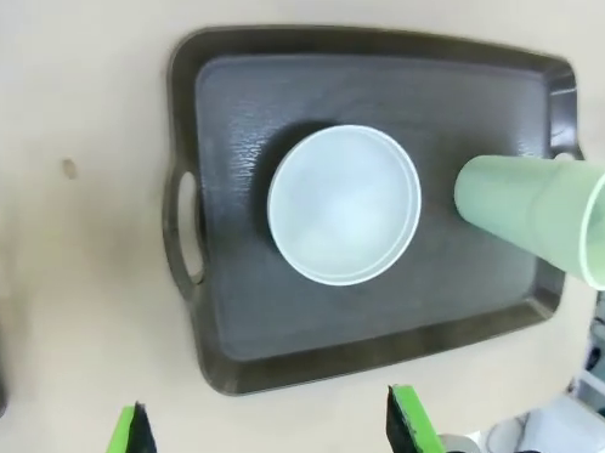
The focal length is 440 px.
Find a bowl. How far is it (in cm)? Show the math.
Pixel: (345, 205)
Edges: (344, 125), (344, 286)
Apparent size = 286 − 125 = 161 px
Actual size ≈ 11.6 cm
Distance from the camera = focal length × actual size ÷ apparent size = 440 × 11.6 ÷ 161 = 31.7 cm
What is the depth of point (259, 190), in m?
0.336
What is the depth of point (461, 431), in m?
0.496
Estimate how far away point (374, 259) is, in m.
0.336
